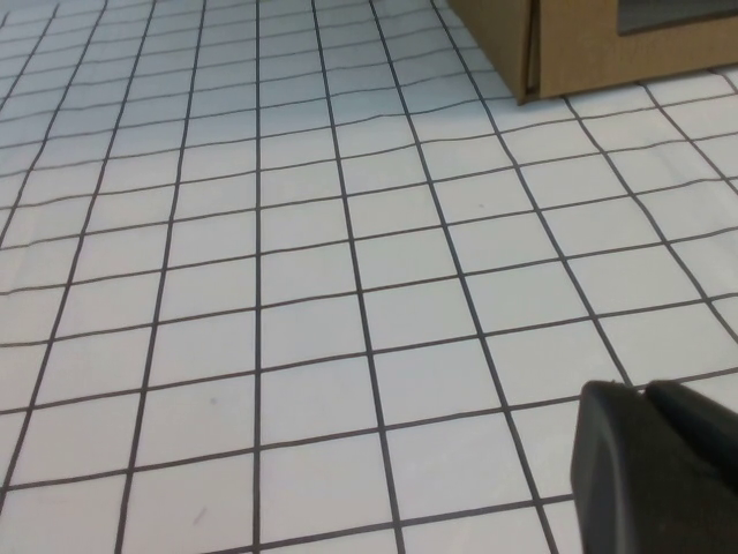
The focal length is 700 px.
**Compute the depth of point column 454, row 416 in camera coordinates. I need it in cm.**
26 centimetres.

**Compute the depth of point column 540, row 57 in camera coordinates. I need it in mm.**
380 millimetres.

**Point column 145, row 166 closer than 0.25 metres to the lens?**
No.

